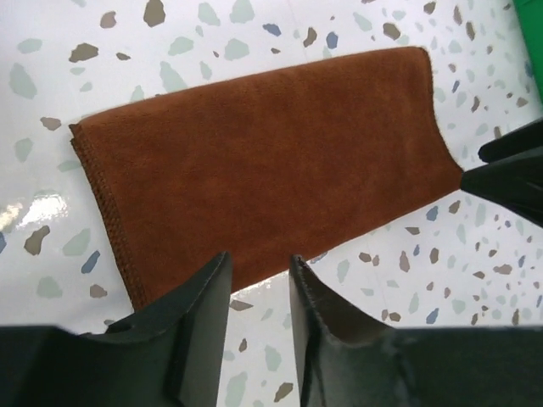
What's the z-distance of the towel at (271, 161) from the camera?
around 25.3 cm
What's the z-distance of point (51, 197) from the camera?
around 20.9 cm
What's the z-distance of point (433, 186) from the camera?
around 31.6 cm
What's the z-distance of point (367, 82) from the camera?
around 28.4 cm
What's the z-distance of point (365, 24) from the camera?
around 30.7 cm
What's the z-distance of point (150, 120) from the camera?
around 21.9 cm
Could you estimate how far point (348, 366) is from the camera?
around 4.6 cm
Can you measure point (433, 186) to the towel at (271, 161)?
around 16.7 cm
